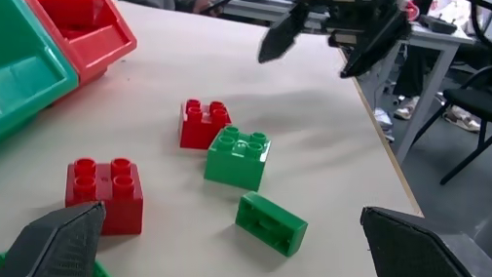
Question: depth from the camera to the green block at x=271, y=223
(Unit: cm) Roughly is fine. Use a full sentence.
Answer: In camera coordinates, the green block at x=271, y=223 has a depth of 18 cm.

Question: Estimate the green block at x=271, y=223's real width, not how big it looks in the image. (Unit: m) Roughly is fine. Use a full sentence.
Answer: The estimated width of the green block at x=271, y=223 is 0.02 m.

